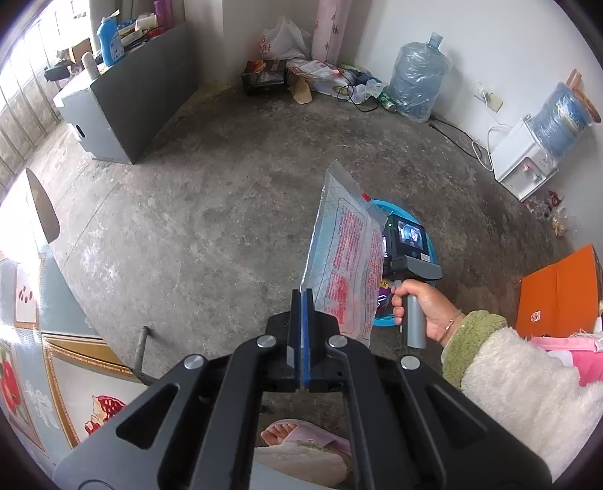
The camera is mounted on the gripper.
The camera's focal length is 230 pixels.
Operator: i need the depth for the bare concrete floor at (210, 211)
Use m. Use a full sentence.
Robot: Relative to the camera, the bare concrete floor at (210, 211) sits at a depth of 0.650 m.
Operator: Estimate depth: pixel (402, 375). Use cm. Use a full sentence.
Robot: The distance from the camera to pixel (402, 375) is 6.1 cm.
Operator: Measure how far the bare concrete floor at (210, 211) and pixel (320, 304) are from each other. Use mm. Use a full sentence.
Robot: From the bare concrete floor at (210, 211) to pixel (320, 304) it is 601 mm.
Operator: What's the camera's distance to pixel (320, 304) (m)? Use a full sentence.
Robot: From the lens, pixel (320, 304) is about 0.136 m away.
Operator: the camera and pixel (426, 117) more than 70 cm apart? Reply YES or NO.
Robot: YES
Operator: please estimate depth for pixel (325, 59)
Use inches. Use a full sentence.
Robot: The z-distance from the camera to pixel (325, 59) is 37.3 in.
